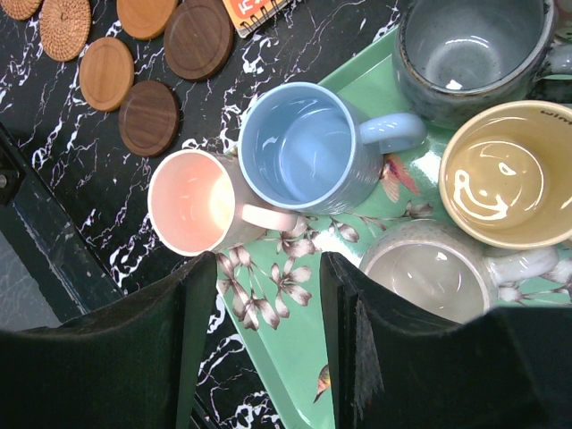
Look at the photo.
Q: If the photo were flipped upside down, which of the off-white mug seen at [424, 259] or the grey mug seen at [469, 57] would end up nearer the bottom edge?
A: the grey mug
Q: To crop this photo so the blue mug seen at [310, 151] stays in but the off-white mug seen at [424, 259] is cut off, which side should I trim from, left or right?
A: right
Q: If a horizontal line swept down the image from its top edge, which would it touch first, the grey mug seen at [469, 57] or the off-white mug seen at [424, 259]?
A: the grey mug
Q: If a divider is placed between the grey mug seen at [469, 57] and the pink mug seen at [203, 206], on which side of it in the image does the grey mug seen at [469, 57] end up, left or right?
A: right
